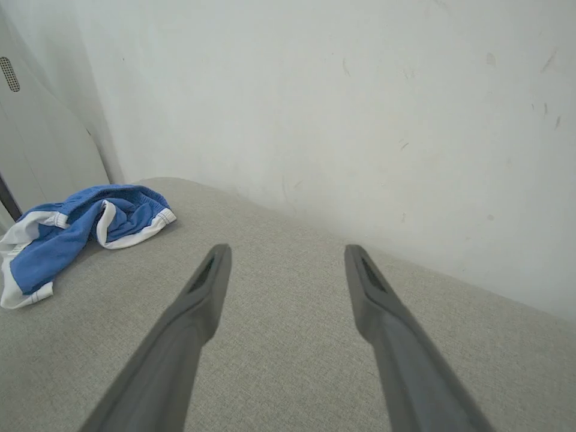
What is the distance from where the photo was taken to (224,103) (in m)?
0.653

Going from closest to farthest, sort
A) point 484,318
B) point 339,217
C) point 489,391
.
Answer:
point 489,391 → point 484,318 → point 339,217

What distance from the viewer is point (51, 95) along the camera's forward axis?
0.864 metres

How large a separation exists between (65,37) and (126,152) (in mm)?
396

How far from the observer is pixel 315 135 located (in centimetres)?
55.9

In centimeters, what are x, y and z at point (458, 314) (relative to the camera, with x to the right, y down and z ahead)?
(19.2, 11.0, 32.8)

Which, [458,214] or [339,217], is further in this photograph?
[339,217]

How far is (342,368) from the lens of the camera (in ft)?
0.855

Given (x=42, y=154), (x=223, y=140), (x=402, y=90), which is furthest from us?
(x=42, y=154)

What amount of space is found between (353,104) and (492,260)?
0.343m

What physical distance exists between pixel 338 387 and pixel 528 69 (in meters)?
0.417

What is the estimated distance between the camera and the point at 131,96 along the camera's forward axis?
33.27 inches

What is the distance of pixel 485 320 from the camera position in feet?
1.064

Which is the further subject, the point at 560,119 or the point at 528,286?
the point at 528,286

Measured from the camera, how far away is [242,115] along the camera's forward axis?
0.638m

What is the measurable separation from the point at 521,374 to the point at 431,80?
0.367 meters

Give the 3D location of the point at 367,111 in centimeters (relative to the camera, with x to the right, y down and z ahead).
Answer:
(13.0, -17.1, 48.1)

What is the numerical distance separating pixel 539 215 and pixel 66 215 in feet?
2.114

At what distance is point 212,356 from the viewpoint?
0.876ft

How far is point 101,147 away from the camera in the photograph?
1.102m

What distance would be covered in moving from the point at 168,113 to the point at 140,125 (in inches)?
6.53

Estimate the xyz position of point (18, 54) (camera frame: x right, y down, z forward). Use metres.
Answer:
(-0.715, -0.428, 0.751)

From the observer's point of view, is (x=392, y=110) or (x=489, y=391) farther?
(x=392, y=110)
